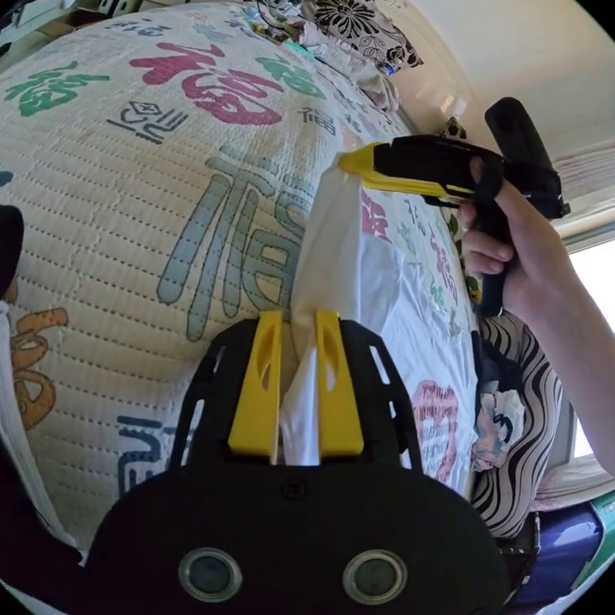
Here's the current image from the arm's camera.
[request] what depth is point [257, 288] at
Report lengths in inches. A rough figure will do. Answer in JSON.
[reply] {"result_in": 7}
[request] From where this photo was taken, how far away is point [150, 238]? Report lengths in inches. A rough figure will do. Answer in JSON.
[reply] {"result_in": 5}
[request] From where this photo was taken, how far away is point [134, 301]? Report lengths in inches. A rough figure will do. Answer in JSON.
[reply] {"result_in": 4}
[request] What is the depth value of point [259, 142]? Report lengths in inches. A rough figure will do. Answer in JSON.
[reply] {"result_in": 8}
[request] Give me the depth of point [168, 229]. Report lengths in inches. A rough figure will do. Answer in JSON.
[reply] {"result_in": 5}
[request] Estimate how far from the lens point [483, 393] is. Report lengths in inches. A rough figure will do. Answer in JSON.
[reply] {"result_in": 30}
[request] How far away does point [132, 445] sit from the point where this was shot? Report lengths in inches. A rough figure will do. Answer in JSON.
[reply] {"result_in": 4}
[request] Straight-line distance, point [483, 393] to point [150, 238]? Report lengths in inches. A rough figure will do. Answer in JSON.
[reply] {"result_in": 44}
